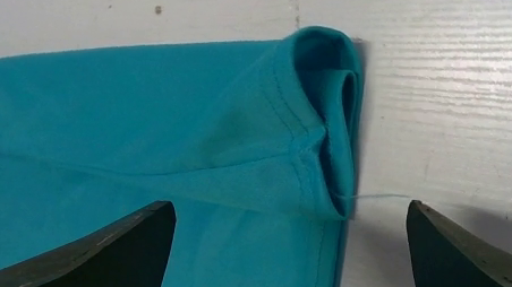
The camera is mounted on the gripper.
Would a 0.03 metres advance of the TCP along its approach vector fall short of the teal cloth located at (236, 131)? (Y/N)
Y
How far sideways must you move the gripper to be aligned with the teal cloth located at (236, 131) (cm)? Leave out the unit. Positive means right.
-3.0
